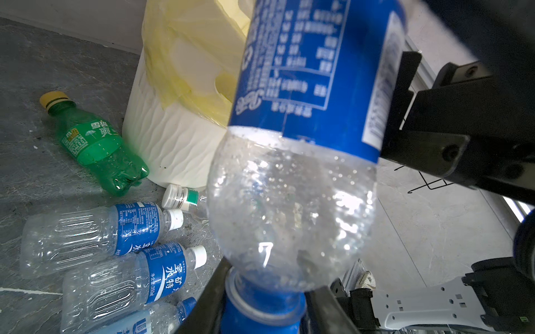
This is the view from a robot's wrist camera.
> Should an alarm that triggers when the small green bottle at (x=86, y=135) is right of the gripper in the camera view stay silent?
yes
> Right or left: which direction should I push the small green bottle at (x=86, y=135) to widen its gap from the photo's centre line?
left
